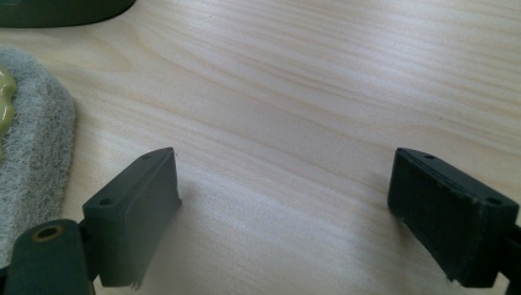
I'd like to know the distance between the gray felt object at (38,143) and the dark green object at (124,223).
5.5 centimeters
